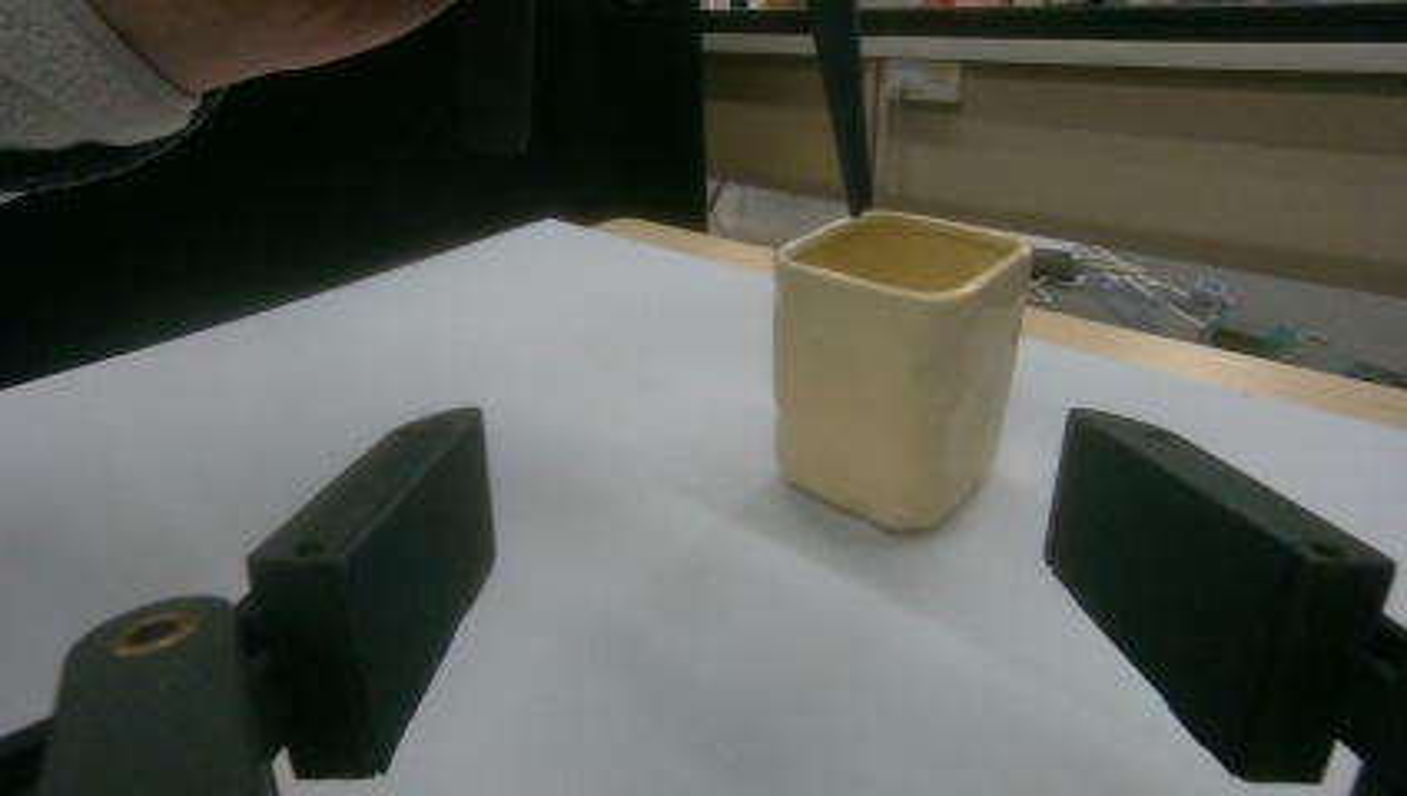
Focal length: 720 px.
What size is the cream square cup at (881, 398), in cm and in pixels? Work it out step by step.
Actual size ≈ 13.1 cm
Edges: (863, 515), (911, 217)
Size in the image = √((911 − 863)² + (515 − 217)²) = 302 px
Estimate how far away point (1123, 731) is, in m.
0.219
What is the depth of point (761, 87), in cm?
158.2
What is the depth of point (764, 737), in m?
0.225
